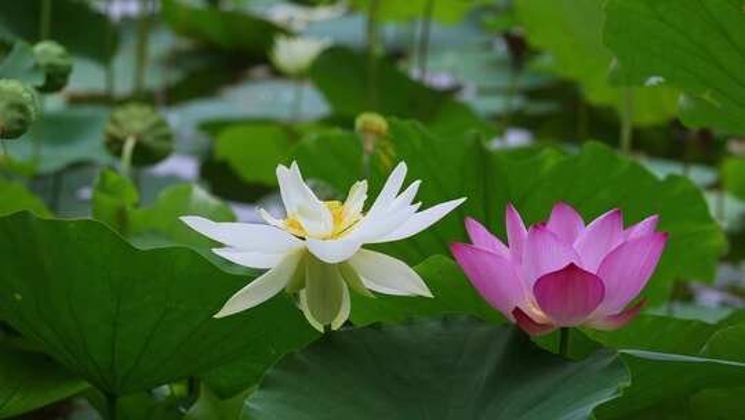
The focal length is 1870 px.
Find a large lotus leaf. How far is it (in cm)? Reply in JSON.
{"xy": [527, 191], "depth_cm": 203.5}
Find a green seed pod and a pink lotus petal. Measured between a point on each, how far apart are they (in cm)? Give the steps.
Green seed pod: at (140, 133), depth ≈ 228.2 cm
Pink lotus petal: at (629, 270), depth ≈ 149.0 cm
Offset across the image ≈ 51.0 cm
Depth offset = 228.2 − 149.0 = 79.2 cm
Total distance = √(offset across the image² + depth offset²) = √(51.0² + 79.2²) = 94.2 cm
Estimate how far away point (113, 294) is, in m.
1.621
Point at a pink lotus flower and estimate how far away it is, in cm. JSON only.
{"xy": [562, 270], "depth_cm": 146.3}
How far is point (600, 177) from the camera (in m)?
2.075
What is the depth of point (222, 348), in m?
1.678
